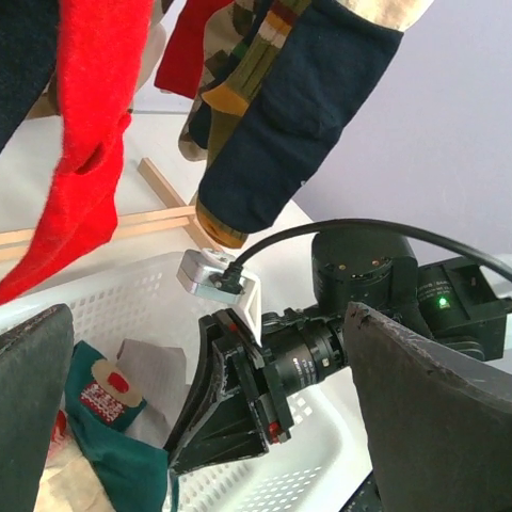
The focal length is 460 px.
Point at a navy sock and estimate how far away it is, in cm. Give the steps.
Position in the image: (334, 59)
Edges: (257, 95), (335, 143)
Apparent size = √((335 - 257)² + (143 - 95)²) = 92 px
True size ≈ 6.7 cm
Distance = focal length × true size / apparent size = 460 × 6.7 / 92 = 33.5 cm
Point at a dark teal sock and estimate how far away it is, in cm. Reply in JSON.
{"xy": [105, 404], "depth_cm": 40.9}
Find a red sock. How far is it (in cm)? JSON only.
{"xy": [180, 68], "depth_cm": 51.9}
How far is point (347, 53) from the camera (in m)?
0.305
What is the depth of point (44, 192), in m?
0.610
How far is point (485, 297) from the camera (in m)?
0.333
